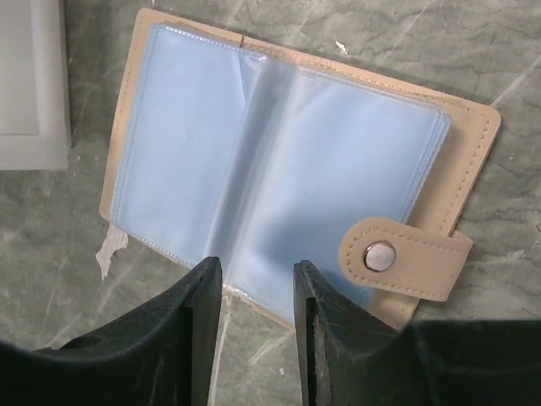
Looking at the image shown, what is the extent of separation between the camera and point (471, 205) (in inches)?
5.47

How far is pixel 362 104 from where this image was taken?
143mm

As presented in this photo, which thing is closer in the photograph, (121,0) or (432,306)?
(432,306)

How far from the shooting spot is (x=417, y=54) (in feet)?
0.47

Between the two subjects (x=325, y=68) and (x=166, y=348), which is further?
(x=325, y=68)

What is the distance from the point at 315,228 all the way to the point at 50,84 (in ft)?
0.44

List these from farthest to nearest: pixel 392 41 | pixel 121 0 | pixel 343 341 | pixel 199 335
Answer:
1. pixel 121 0
2. pixel 392 41
3. pixel 199 335
4. pixel 343 341

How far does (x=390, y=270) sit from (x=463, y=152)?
0.05 m

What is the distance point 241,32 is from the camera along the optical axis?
0.562 feet

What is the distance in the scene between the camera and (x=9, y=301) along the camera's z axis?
0.27 m

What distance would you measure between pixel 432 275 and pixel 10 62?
190 millimetres

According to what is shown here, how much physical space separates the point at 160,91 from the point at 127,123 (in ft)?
0.09

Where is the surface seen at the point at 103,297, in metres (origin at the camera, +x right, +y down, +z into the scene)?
(-0.092, 0.052, 0.224)

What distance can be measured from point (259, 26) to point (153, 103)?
56 mm

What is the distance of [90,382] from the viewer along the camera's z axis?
48mm

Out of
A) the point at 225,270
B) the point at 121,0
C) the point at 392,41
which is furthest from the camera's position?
the point at 121,0

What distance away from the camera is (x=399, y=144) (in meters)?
0.14

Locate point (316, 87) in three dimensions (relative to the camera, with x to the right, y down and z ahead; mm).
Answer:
(17, -42, 151)

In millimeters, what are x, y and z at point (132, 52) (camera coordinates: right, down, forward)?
(-65, -71, 195)

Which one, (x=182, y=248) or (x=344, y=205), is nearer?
(x=344, y=205)

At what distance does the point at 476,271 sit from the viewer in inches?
5.50

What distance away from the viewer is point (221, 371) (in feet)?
0.63
